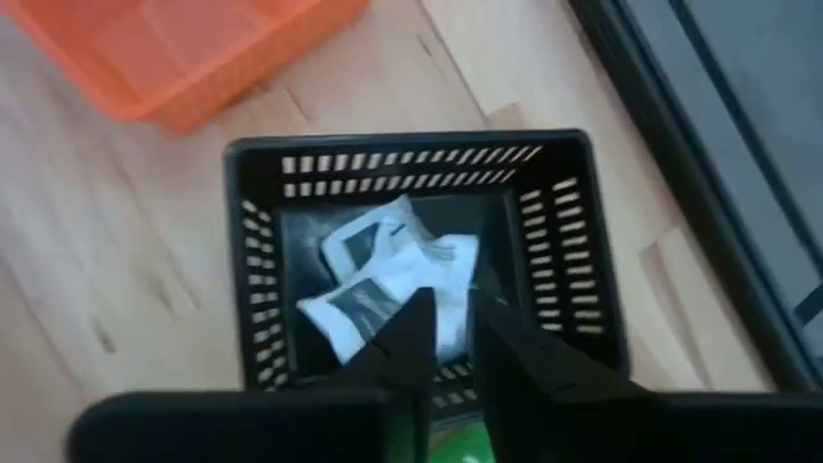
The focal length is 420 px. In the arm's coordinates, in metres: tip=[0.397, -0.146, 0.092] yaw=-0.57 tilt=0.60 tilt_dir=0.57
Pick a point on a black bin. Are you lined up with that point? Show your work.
Black bin: pixel (425, 167)
Spot straight below the gripper: (381, 305)
Error right in the image ≈ 0.013 m
Error up in the image ≈ 0.062 m
Image right, in the arm's axes = (cos(yaw), sin(yaw)) = (cos(-0.57), sin(-0.57)) = (0.842, -0.540)
Image up, in the arm's axes = (-sin(yaw), cos(yaw)) = (0.540, 0.842)
Move = error right × image right + error up × image up = 0.013 × (0.842, -0.540) + 0.062 × (0.540, 0.842) = (0.044, 0.045) m
Target = tip + move = (0.397, -0.146) + (0.044, 0.045) = (0.441, -0.101) m
Distance to move = √(0.044² + 0.045²) = 0.063 m
Lined up (within 0.02 m)? 0.063 ≥ 0.02, so no
